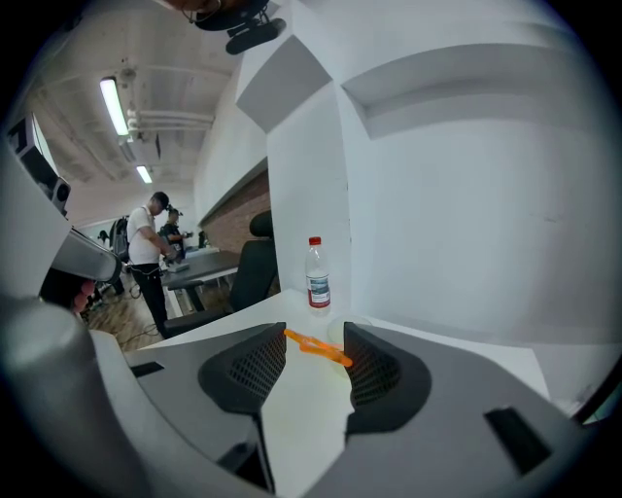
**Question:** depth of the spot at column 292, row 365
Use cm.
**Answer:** about 23.9 cm

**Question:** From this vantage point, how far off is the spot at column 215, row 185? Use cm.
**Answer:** about 147.6 cm

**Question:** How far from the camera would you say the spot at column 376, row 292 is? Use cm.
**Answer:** about 50.8 cm

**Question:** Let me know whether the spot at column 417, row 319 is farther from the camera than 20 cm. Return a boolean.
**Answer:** true

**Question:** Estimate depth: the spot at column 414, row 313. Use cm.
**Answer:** about 42.0 cm

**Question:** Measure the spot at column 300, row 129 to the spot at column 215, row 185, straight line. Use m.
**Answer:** about 1.584 m

